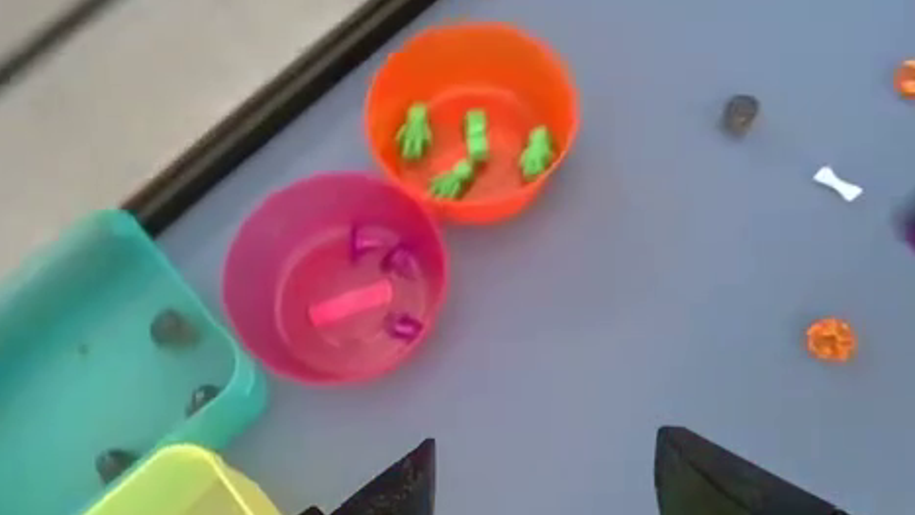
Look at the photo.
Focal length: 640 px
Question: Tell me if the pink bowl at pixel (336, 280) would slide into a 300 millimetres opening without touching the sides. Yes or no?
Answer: Yes

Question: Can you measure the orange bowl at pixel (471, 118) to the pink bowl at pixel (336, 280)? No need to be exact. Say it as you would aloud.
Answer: One hundred twenty-seven millimetres

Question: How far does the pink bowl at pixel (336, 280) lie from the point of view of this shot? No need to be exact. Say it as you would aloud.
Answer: Three hundred seventy-one millimetres

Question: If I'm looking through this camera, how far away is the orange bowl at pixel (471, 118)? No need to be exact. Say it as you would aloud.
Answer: Three hundred eighty-one millimetres

